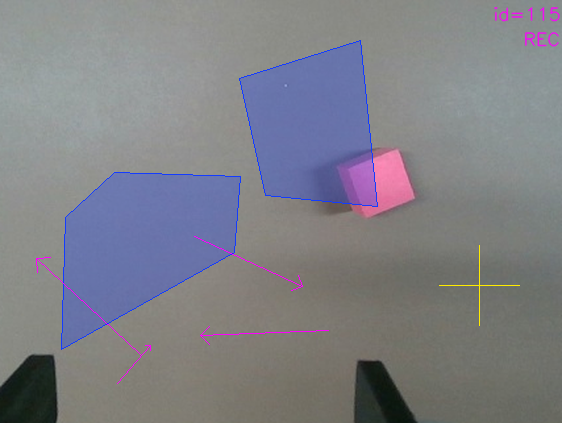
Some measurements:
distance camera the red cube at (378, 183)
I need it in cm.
About 56.7 cm
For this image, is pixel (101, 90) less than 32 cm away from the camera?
No
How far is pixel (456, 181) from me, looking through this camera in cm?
About 63.6 cm
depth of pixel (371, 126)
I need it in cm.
About 61.7 cm
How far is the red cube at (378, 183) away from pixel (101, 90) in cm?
About 33.7 cm
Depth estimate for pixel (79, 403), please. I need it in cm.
About 63.6 cm
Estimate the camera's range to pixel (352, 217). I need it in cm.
About 63.1 cm
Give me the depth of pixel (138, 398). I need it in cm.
About 64.2 cm
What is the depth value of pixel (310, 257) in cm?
About 63.4 cm
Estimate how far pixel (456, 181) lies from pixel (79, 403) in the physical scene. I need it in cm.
About 54.6 cm
